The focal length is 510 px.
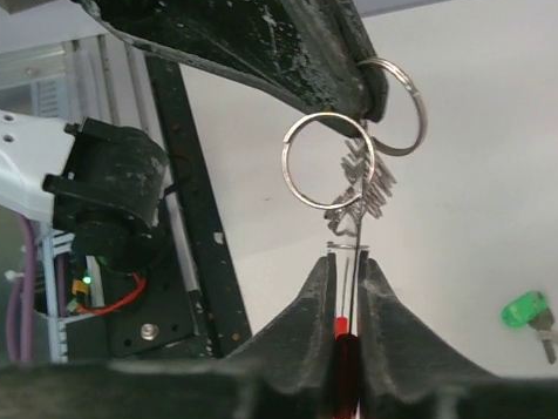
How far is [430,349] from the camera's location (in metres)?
0.08

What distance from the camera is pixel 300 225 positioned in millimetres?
508

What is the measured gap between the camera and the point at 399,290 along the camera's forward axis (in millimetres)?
463

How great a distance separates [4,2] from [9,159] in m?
0.25

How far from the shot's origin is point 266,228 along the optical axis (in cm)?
51.0

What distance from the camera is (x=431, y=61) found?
610 mm

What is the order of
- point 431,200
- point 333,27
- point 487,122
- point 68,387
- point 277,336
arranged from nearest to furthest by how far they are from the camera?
point 68,387 → point 277,336 → point 333,27 → point 431,200 → point 487,122

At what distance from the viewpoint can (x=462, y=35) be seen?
0.63 meters

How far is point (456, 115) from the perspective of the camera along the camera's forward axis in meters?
0.56

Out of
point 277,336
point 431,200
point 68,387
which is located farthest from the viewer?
point 431,200

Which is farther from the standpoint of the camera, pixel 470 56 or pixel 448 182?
pixel 470 56

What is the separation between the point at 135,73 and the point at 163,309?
0.30 metres

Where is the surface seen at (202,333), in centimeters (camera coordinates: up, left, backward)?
(-10.8, 6.5, -45.3)

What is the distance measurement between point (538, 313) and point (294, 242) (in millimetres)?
239

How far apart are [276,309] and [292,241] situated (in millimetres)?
70

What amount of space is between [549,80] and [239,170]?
39.3 cm

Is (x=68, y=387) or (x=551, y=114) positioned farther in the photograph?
(x=551, y=114)

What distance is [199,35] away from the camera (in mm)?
142

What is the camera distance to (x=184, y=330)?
452 millimetres

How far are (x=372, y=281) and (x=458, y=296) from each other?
0.37 metres

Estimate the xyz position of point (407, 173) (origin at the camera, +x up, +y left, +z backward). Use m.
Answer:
(0.039, -0.138, -0.529)

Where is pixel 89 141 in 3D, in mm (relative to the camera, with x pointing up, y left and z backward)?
(49, 135, -390)

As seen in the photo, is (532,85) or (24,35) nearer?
(532,85)
